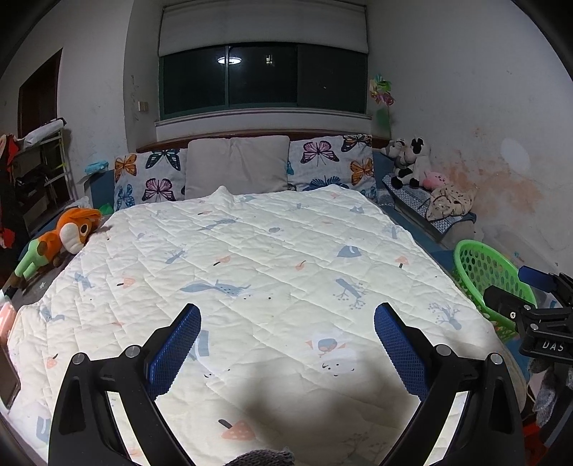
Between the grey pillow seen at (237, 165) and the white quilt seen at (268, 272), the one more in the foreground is the white quilt.
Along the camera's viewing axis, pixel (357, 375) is 7.4 inches out.
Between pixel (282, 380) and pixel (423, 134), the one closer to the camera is pixel (282, 380).
